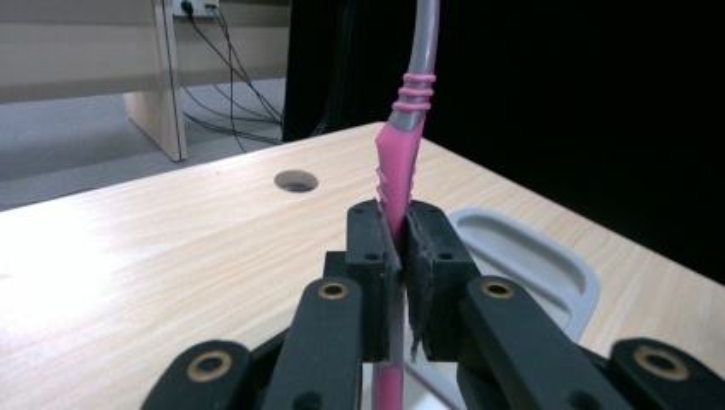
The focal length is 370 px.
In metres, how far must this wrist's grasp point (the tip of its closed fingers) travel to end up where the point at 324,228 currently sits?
0.252

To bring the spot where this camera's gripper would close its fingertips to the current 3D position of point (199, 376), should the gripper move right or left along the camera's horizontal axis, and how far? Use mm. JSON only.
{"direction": "left", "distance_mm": 34}

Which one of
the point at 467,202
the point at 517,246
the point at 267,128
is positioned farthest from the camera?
the point at 267,128

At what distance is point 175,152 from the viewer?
1.480m

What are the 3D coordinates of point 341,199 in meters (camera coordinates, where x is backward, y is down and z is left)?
(-0.409, -0.007, 0.024)

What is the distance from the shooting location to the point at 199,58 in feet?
4.483

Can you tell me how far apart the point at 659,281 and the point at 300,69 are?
1.398 metres

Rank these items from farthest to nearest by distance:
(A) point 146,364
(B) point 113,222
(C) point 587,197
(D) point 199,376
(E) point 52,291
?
(C) point 587,197, (B) point 113,222, (E) point 52,291, (A) point 146,364, (D) point 199,376

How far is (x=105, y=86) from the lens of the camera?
3.932ft

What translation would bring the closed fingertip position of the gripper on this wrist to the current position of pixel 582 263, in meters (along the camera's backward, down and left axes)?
(-0.069, 0.022, -0.099)

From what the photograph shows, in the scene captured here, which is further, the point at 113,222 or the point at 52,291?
the point at 113,222

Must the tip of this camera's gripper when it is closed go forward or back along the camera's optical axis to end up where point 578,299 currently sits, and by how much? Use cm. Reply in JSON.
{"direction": "forward", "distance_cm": 4.9}

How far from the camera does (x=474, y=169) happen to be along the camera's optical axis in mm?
528

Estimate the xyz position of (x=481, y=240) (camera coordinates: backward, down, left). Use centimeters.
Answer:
(-20.2, 1.9, -6.4)

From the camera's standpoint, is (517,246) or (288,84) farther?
(288,84)

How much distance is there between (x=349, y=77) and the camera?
4.217ft

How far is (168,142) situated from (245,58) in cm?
45.9

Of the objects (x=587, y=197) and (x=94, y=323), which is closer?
(x=94, y=323)

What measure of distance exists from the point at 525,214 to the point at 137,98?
1674mm

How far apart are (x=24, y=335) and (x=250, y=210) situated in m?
0.184

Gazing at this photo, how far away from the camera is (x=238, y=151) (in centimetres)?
161.8

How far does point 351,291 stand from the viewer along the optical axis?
70 millimetres

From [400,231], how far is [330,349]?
5.4 cm

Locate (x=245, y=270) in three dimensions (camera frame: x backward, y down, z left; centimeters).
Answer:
(-29.6, 5.2, 9.4)

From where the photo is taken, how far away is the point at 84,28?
3.574ft

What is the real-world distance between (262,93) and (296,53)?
20.11 inches

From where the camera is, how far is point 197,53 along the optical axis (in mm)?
1354
